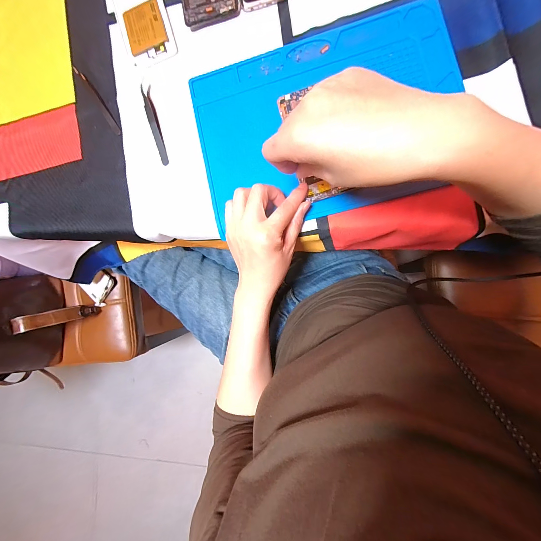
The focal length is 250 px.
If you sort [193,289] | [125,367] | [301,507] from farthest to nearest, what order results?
[125,367], [193,289], [301,507]

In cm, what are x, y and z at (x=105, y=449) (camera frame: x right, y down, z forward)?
(-80.3, 87.4, 120.2)

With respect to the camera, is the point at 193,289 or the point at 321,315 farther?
the point at 193,289

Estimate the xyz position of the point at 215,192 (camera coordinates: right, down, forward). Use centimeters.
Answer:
(-7.2, -10.1, 32.0)

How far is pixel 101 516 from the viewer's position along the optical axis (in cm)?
118.4

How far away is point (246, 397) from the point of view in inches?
12.85

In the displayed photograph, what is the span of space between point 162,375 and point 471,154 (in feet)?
4.259

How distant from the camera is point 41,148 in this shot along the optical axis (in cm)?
35.9

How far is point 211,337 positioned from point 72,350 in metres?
0.488

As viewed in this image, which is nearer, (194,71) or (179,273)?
(194,71)

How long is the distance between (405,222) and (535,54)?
222 mm

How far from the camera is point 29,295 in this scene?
641 mm

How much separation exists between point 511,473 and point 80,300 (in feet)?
2.875

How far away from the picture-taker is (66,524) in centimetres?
122.5

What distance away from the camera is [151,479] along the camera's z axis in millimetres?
1222

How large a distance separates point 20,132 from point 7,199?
0.100 meters

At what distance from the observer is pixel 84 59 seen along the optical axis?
360 mm

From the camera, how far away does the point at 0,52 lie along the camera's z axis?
38.4 centimetres

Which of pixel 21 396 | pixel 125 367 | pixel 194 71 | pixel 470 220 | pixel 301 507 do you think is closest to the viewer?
pixel 301 507

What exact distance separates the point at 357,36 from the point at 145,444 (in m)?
1.553

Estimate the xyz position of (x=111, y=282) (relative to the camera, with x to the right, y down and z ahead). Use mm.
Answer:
(-429, 32, 663)

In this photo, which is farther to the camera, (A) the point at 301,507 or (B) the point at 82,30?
(B) the point at 82,30

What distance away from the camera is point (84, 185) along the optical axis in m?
0.352
